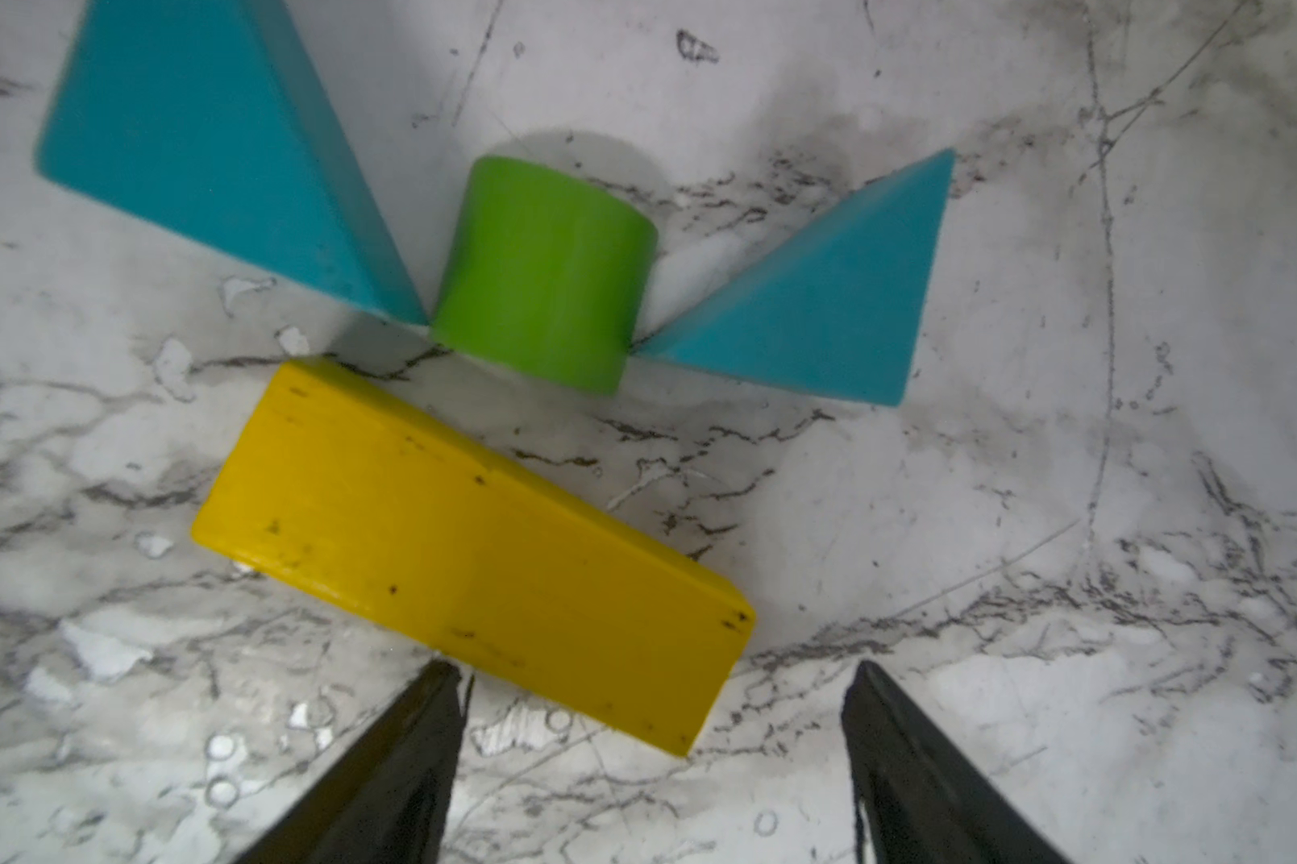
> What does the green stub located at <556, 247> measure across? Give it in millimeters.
32 millimeters.
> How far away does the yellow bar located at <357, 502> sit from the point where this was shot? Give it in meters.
0.083 meters.
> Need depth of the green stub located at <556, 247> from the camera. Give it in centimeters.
8.6 centimeters.
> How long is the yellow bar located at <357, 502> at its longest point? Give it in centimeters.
8.6 centimeters.
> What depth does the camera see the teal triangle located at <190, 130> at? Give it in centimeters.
6.5 centimeters.
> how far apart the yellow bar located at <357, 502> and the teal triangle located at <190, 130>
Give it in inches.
1.9 inches.
